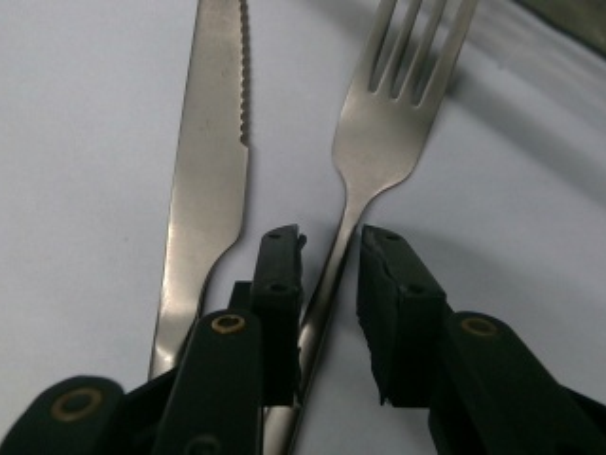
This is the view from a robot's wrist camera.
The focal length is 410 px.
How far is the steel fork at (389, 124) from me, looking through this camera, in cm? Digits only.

10.8

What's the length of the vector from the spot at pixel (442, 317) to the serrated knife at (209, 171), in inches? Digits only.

2.8

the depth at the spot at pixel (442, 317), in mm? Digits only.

70

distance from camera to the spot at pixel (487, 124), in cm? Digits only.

10.8

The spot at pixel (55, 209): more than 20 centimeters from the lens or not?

No.

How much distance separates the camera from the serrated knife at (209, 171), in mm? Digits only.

113

